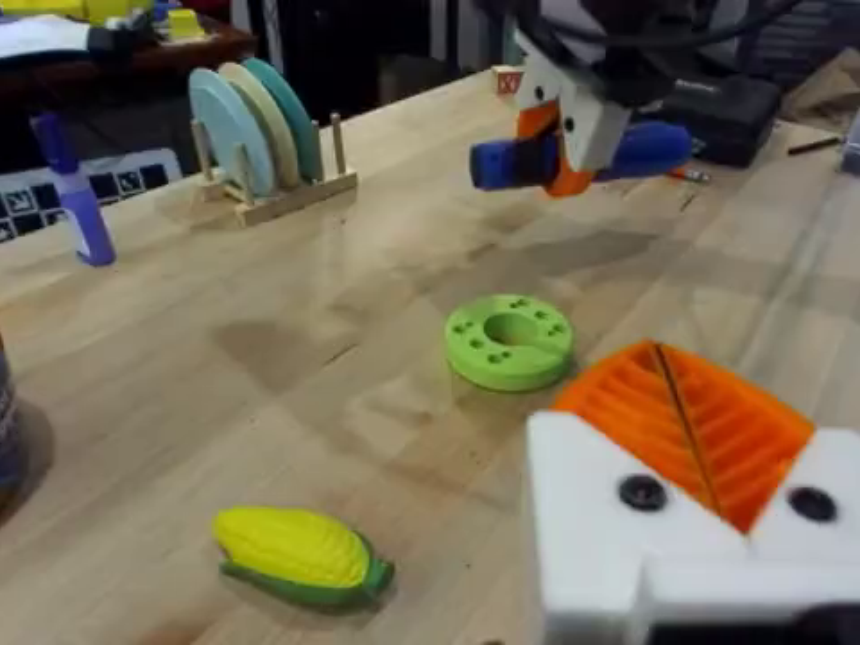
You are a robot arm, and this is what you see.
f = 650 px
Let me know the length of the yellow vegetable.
88 mm.

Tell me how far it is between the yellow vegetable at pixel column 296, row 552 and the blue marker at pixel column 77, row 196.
It's about 366 mm.

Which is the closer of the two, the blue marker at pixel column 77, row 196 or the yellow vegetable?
The yellow vegetable is in front.

